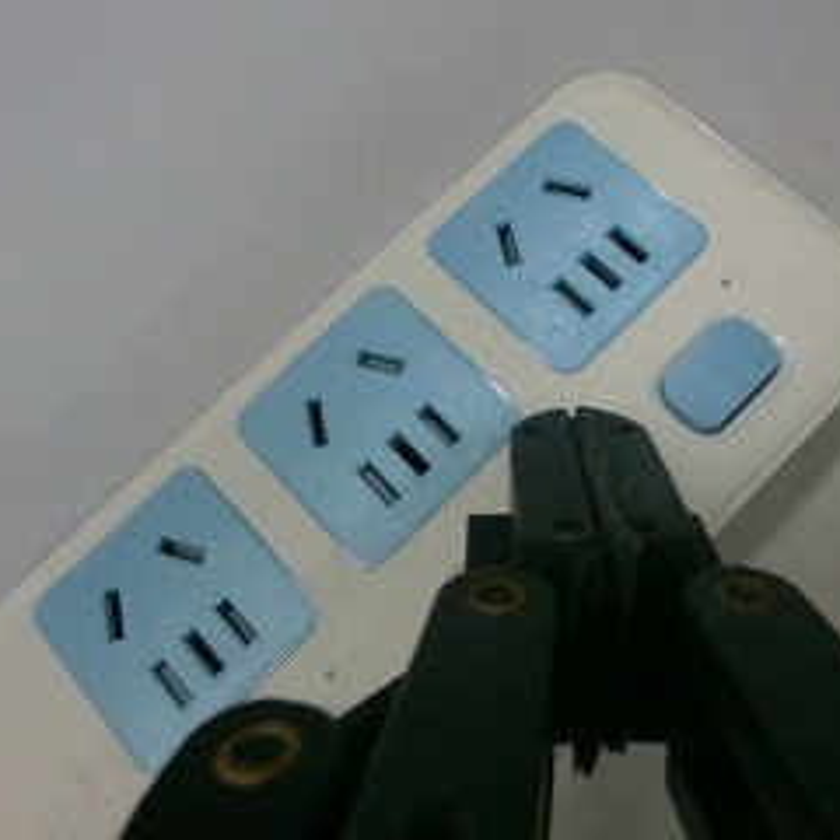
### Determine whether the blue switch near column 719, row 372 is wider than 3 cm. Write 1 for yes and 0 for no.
0

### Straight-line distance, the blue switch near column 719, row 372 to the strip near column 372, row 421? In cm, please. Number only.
5.5

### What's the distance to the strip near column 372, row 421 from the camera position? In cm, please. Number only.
12.0

